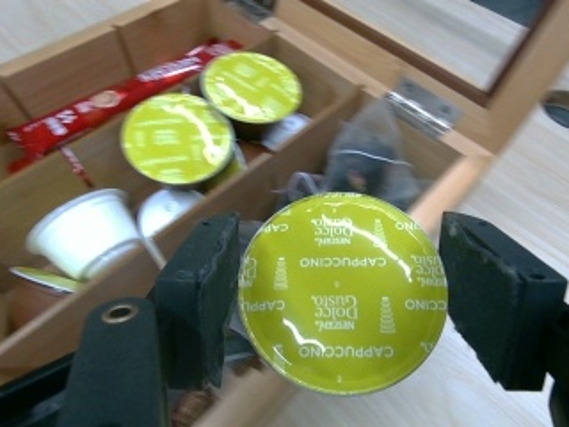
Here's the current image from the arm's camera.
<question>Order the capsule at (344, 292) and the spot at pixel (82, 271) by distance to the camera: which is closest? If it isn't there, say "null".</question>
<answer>the capsule at (344, 292)</answer>
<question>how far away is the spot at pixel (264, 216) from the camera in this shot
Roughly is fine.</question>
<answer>approx. 0.22 metres</answer>
